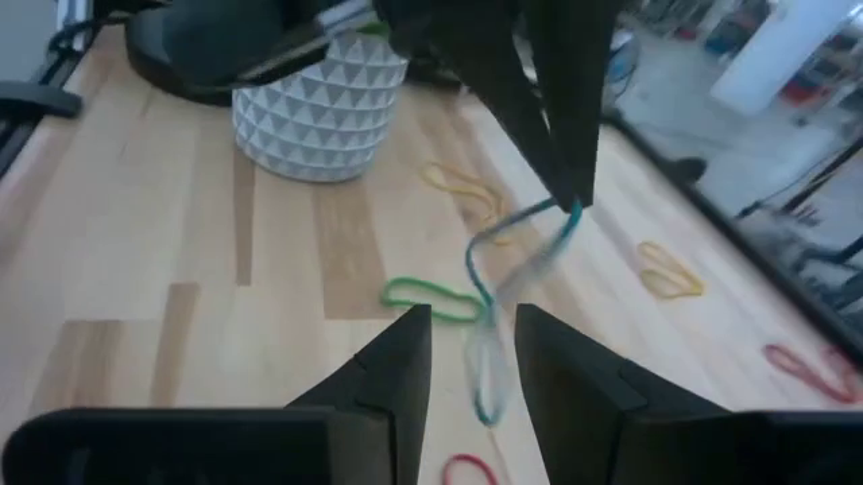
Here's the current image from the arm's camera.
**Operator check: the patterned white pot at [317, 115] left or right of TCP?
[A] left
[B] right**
A

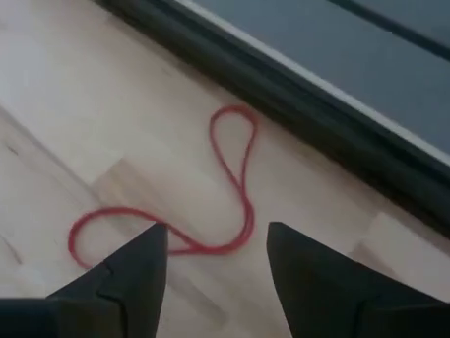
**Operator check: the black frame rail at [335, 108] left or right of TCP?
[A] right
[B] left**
A

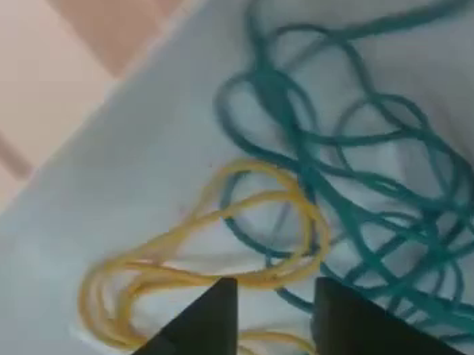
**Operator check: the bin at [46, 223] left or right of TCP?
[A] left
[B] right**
A

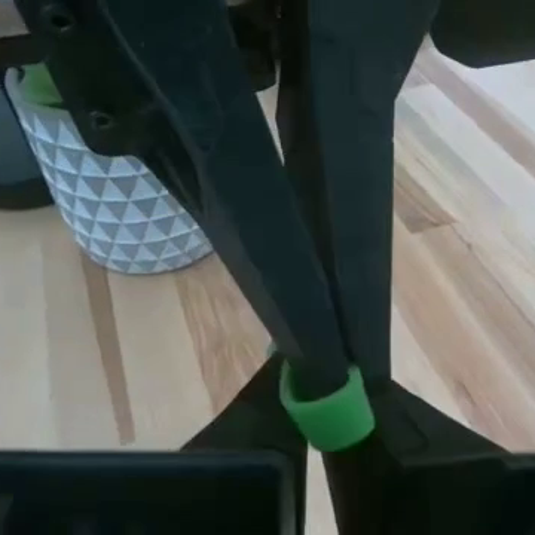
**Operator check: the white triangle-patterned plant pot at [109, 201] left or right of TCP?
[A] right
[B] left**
B

